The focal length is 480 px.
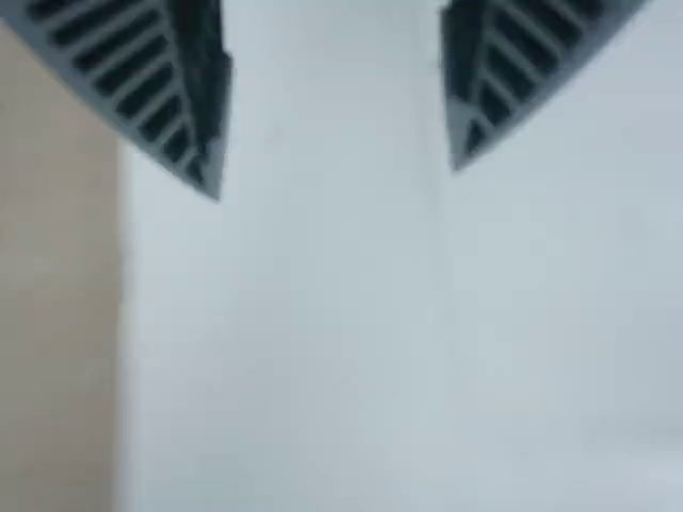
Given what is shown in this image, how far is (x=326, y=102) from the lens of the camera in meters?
0.324

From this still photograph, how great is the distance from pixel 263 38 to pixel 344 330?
0.662 feet

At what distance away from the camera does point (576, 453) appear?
0.300 meters

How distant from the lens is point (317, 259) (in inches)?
12.47

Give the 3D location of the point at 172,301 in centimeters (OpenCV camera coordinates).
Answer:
(-10.6, 3.4, 31.6)

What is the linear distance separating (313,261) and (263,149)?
82 mm

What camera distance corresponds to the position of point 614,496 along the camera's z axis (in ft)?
0.970

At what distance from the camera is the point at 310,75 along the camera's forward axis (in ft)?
1.067

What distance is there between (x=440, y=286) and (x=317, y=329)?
0.275ft

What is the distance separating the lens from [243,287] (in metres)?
0.316

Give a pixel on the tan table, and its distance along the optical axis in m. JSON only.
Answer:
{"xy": [53, 319], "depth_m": 0.316}

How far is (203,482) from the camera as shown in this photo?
0.998 feet

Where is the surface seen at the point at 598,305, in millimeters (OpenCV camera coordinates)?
(166, 36, 307)

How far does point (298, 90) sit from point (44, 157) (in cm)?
17.6

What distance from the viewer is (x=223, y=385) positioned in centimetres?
31.0
